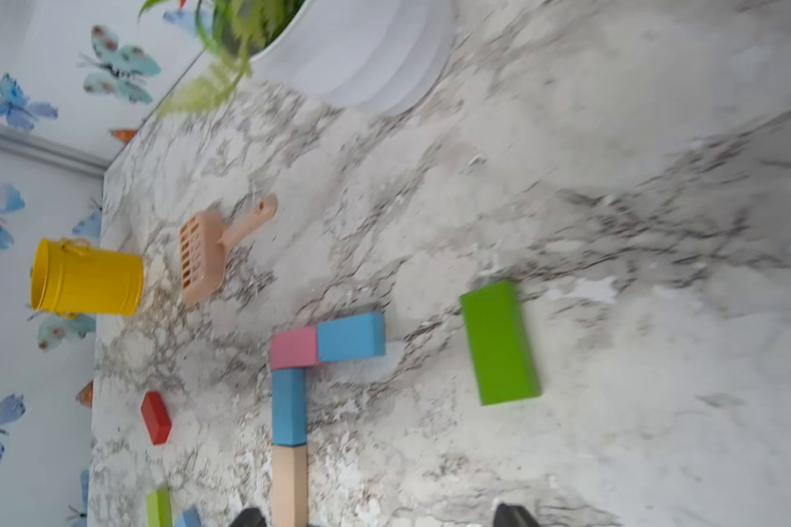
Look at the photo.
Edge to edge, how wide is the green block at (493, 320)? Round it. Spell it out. Three centimetres.
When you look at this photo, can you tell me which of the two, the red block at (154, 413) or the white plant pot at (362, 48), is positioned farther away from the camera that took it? The red block.
